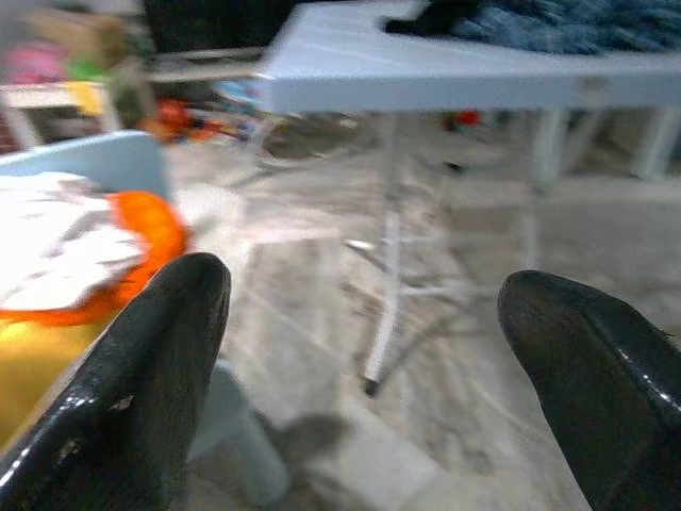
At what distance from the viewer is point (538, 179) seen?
3.362 ft

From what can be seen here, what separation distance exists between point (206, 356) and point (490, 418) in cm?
100.3

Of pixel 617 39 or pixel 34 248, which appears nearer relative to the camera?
pixel 34 248

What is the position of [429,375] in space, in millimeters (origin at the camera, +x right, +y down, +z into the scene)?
(208, 292, 1051)

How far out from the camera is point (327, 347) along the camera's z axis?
1124 millimetres

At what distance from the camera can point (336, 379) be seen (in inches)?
41.04

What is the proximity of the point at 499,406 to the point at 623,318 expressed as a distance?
3.353 ft

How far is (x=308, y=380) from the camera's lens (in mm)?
1040

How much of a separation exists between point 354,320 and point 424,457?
1.338 ft

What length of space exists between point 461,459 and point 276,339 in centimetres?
53.0

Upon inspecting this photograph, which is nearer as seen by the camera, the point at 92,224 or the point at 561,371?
the point at 561,371

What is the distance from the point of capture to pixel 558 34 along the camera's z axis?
575 millimetres

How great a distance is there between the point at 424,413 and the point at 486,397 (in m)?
0.157

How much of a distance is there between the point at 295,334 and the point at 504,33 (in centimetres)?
83.9

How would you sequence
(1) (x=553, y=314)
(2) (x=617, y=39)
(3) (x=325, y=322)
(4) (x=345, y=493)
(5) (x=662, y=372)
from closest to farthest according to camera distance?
(5) (x=662, y=372) → (1) (x=553, y=314) → (2) (x=617, y=39) → (4) (x=345, y=493) → (3) (x=325, y=322)

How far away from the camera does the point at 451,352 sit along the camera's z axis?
1.106 meters

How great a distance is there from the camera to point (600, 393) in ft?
0.223

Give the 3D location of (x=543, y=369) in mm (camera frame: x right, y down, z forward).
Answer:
(39, 22, 84)

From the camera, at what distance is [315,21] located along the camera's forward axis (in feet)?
2.800

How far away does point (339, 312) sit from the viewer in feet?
4.016

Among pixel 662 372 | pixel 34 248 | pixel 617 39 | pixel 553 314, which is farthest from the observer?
pixel 617 39

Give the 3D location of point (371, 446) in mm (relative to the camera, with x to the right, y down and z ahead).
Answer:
(60, 402, 910)
